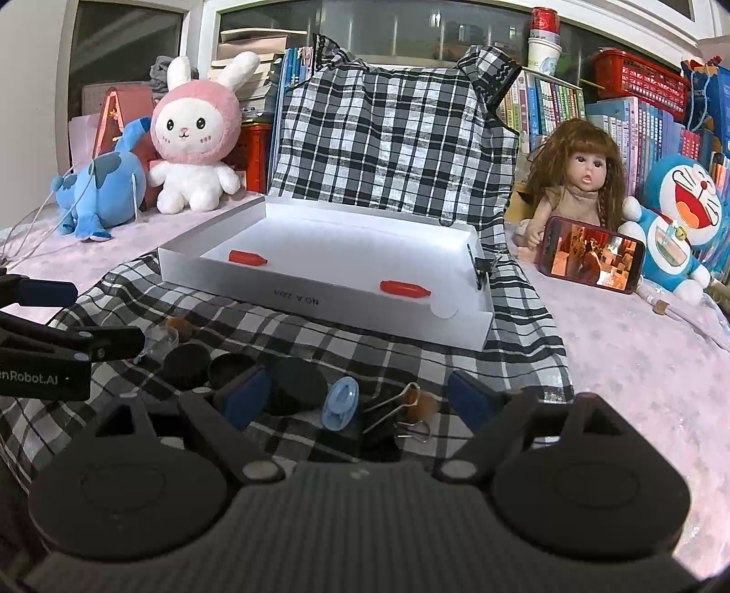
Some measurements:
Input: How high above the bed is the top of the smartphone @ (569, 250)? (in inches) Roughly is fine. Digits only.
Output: 3
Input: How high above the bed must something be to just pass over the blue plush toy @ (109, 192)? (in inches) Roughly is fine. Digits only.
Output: 6
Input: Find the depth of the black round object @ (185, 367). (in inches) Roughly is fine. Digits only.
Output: 7
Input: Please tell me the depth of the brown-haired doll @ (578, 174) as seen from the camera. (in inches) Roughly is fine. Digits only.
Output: 16
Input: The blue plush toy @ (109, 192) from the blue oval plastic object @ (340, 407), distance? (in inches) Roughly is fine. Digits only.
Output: 19
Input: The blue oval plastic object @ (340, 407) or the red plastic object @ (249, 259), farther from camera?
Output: red plastic object
